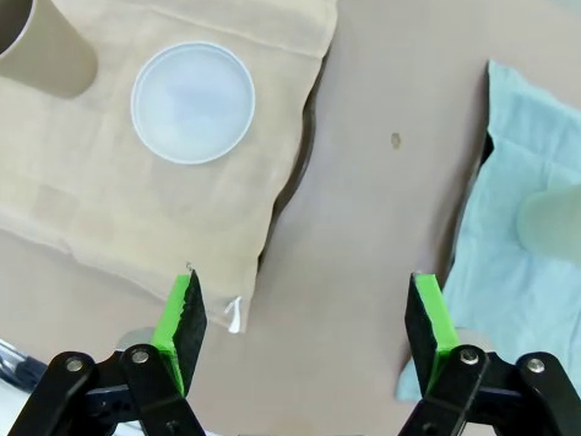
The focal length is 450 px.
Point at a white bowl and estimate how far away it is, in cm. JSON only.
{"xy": [193, 92], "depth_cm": 42.0}
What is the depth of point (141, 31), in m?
0.444
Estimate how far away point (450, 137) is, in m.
0.451
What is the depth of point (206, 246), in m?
0.421
